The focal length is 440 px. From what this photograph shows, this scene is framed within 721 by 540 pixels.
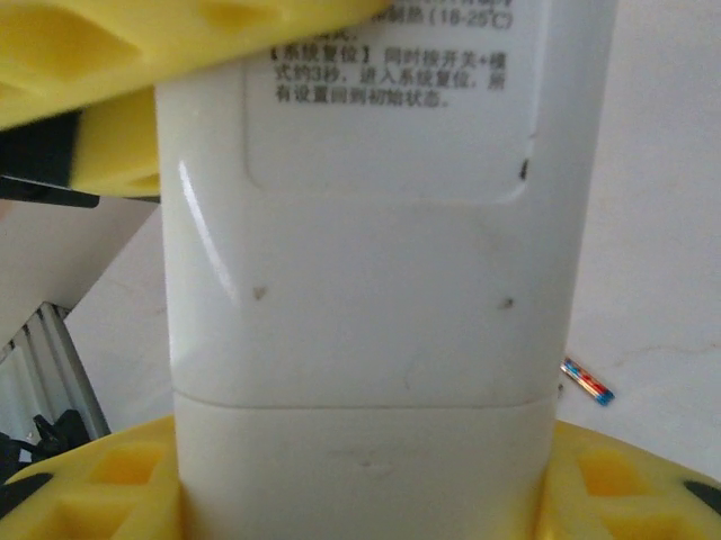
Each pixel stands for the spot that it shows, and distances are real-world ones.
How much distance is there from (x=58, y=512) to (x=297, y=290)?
0.041 meters

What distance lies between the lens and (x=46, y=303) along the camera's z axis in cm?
64.8

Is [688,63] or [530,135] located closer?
[530,135]

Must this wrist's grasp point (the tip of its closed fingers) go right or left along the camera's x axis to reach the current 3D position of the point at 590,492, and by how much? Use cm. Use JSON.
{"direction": "right", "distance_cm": 3.3}

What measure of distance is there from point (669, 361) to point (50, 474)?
31.5 cm

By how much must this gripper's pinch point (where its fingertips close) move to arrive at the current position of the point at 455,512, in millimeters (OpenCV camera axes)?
(12, -1, -34)

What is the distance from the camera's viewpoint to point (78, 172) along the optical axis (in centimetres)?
8.2

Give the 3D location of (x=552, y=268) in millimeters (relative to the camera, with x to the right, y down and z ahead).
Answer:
(24, 0, 55)

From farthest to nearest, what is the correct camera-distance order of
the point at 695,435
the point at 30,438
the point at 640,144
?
the point at 30,438, the point at 640,144, the point at 695,435

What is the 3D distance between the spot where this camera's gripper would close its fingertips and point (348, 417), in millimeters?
40

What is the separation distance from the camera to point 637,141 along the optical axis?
336 mm

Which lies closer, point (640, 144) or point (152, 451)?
point (152, 451)

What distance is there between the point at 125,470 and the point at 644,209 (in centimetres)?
35.1

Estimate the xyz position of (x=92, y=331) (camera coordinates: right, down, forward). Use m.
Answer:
(-0.338, 0.078, 0.560)

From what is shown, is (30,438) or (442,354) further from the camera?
(30,438)

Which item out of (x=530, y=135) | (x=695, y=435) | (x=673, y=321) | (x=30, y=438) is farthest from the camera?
(x=30, y=438)

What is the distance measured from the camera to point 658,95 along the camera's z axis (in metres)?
0.343

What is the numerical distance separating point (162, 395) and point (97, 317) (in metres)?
0.189

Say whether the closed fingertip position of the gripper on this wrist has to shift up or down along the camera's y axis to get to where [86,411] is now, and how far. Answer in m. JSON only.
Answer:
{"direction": "down", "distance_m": 0.127}

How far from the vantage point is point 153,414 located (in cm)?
45.0

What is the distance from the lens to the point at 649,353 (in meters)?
0.276

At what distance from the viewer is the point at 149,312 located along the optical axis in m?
0.522

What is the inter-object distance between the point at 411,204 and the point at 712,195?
34.1cm

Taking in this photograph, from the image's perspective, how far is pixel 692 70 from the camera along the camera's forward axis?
0.339 m

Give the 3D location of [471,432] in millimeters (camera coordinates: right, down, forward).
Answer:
(15, 21, 57)

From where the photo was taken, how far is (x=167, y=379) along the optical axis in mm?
461

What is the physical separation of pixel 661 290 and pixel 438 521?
29.5 cm
